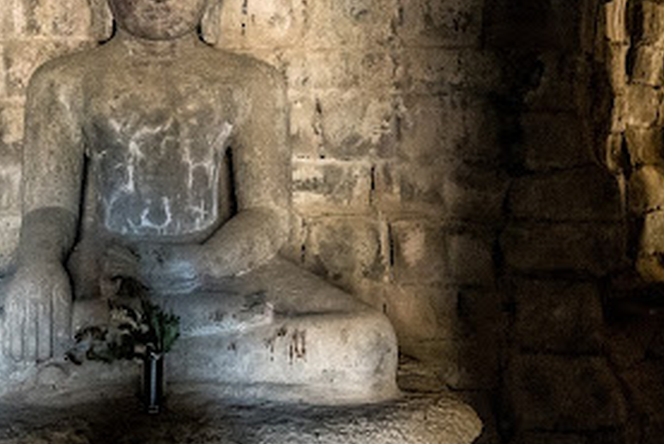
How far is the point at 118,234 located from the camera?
326 cm

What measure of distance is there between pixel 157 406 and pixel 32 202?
1.05 m

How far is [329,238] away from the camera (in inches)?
153

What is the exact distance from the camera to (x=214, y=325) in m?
2.81

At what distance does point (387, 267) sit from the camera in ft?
12.7

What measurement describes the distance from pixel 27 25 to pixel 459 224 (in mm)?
1937

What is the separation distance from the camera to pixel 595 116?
3.77 metres

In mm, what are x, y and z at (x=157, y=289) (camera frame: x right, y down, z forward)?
(-586, 227, 3000)

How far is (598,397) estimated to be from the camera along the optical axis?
144 inches

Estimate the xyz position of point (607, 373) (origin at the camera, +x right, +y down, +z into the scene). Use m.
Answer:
(1.01, 0.56, 3.70)

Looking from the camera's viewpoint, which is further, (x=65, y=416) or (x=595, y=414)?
(x=595, y=414)

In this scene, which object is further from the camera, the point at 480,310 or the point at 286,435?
the point at 480,310

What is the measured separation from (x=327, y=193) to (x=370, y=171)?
0.20 metres

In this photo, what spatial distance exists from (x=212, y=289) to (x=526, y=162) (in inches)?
54.8

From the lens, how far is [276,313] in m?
2.94

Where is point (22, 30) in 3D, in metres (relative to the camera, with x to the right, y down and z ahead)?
(-1.26, -0.78, 3.51)

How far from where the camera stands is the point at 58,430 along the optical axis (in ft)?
7.99

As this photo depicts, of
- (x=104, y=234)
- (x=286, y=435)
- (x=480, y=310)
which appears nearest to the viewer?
(x=286, y=435)

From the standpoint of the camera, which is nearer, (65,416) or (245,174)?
(65,416)

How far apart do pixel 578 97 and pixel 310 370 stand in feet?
5.27

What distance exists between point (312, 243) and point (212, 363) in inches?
47.0

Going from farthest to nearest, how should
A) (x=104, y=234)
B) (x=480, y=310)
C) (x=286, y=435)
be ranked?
(x=480, y=310), (x=104, y=234), (x=286, y=435)

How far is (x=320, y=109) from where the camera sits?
12.6ft
